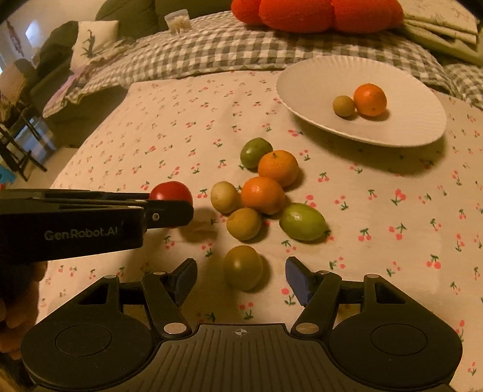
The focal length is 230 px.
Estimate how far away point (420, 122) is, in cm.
18.0
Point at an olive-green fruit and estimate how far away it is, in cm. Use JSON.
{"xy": [243, 267], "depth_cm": 14.9}
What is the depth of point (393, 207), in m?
0.164
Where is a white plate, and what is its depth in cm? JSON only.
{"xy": [392, 127], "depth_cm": 20.2}
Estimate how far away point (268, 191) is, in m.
0.174
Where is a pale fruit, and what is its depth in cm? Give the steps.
Pixel: (224, 196)
Edge pixels: (212, 205), (236, 190)
Span in pixels = √((236 − 212)² + (205 − 190)²) = 28 px
Real span ≈ 2.5 cm
Depth = focal length × real span ÷ span in pixels = 230 × 2.5 ÷ 28 = 20.5 cm
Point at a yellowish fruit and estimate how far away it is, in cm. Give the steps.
Pixel: (244, 223)
Edge pixels: (232, 236), (257, 211)
Span in pixels = √((257 − 232)² + (236 − 211)²) = 35 px
Real span ≈ 2.7 cm
Depth = focal length × real span ÷ span in pixels = 230 × 2.7 ÷ 35 = 17.7 cm
